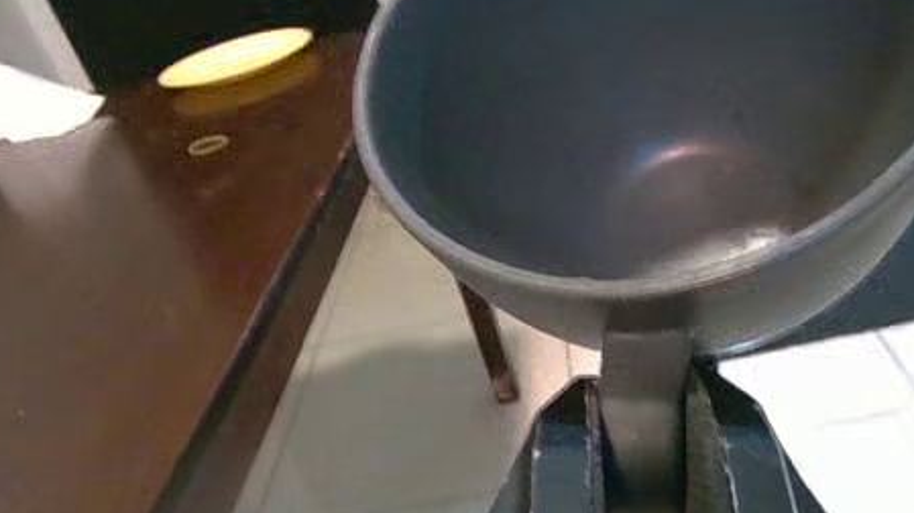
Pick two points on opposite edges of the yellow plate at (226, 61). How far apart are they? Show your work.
Actual size ~ 20.4 cm
Endpoints: (159, 84), (309, 34)
Apparent size = sqrt((309 - 159)**2 + (84 - 34)**2) = 158 px
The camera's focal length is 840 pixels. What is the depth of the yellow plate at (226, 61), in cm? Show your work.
Distance = focal length * actual size / apparent size = 840 * 20.4 / 158 = 108.5 cm
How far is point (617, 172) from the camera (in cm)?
17.4
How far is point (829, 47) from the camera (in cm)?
14.5
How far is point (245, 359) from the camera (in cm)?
50.0
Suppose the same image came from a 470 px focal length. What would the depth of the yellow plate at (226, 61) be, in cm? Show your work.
Distance = focal length * actual size / apparent size = 470 * 20.4 / 158 = 60.7 cm
